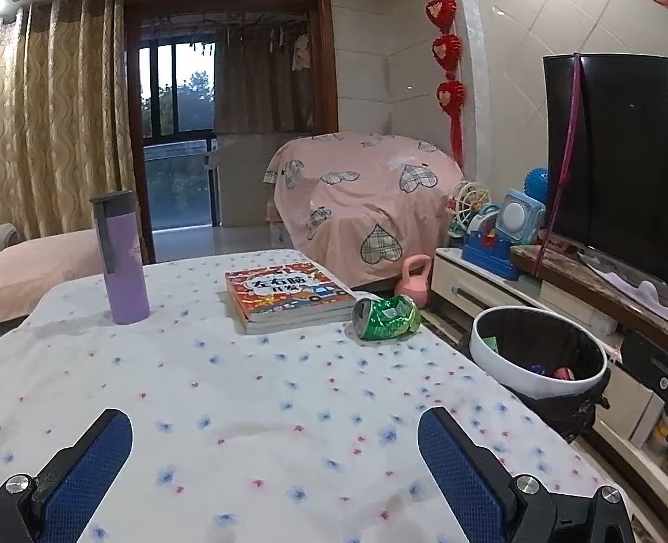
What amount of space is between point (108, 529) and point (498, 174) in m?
1.934

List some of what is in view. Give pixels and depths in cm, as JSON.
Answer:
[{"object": "red book", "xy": [289, 293], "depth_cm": 51.8}, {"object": "white-rimmed trash bin", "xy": [538, 389], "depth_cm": 32.0}, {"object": "purple flask", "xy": [120, 259], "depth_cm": 42.3}, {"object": "crushed green can", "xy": [386, 318], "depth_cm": 44.7}]

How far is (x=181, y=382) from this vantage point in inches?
13.26

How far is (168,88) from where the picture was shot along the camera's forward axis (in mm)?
3184

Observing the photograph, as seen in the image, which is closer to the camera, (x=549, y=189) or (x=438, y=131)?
(x=549, y=189)

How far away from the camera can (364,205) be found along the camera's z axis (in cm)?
171.4

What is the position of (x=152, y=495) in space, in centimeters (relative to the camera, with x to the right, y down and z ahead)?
(-13.1, 16.7, 19.6)

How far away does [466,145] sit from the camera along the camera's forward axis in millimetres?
1697

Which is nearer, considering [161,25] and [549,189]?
[549,189]

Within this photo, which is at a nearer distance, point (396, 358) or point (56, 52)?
point (396, 358)

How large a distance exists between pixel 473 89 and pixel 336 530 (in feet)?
6.240

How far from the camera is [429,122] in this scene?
6.875 ft

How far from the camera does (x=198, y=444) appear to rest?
10.10 inches

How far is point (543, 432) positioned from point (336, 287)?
0.368 metres

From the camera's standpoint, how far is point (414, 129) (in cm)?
227.0

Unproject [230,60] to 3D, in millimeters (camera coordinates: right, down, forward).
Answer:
(-986, -2312, 3173)

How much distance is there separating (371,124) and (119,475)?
2.675 meters

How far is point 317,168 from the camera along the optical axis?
2.001 metres
